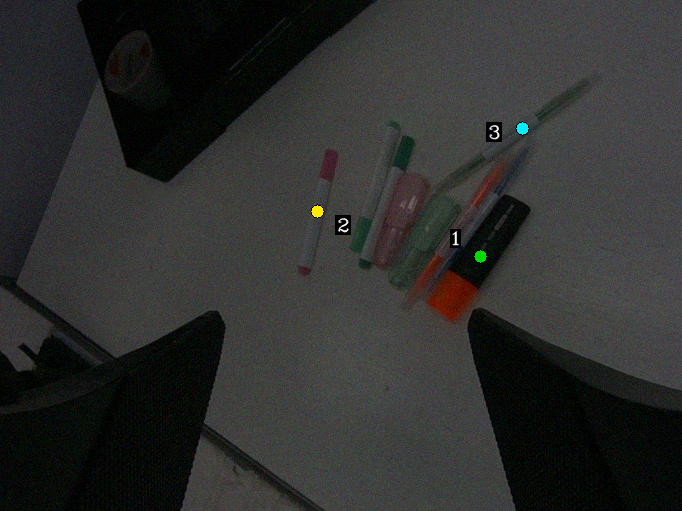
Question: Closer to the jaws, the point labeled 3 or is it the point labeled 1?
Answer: The point labeled 1.

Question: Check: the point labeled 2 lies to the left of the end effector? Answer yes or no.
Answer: Yes.

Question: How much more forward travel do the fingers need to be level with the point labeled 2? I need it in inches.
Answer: Around 8.1 inches.

